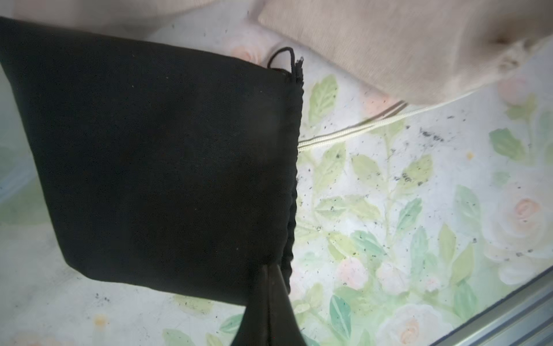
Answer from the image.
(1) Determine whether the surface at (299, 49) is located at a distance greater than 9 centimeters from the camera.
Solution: yes
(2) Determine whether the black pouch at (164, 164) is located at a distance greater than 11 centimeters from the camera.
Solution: yes
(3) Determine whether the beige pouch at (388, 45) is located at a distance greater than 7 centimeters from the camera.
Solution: yes
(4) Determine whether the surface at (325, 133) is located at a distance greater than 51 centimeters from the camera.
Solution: no
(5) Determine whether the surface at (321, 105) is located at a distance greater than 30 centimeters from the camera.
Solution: no
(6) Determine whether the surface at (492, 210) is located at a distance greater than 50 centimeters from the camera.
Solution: no
